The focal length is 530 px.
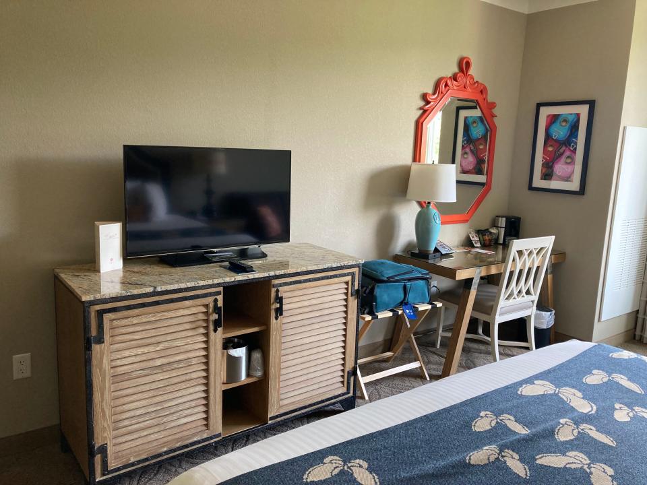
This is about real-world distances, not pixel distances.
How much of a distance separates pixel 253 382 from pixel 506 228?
247 cm

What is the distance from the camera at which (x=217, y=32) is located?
2619mm

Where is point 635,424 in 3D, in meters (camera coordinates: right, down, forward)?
(0.85, 0.50, 1.46)

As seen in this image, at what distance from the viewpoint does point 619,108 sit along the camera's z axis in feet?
11.8

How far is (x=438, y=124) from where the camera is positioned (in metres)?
3.67

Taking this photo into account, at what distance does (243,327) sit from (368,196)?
1349 millimetres

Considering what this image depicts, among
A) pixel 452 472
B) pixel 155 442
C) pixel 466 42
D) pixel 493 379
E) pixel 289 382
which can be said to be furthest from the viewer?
pixel 466 42

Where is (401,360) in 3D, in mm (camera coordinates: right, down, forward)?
(519, 789, 3555)

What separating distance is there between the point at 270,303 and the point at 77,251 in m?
0.90

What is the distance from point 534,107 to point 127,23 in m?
3.02

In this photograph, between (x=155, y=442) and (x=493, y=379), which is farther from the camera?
(x=155, y=442)

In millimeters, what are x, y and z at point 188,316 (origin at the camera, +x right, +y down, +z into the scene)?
(-554, 306, 2186)

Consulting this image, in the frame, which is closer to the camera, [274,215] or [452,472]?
[452,472]

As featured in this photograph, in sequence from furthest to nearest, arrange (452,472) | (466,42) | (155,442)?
1. (466,42)
2. (155,442)
3. (452,472)

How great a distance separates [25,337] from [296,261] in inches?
49.2

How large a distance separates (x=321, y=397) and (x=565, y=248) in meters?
2.29

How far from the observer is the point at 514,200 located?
14.0ft

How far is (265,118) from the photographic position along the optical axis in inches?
112

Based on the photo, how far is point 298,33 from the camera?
2.90m

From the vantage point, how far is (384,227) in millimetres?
3521

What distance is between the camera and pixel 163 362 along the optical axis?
214 cm

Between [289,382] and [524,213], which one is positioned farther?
[524,213]

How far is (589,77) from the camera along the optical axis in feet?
12.3
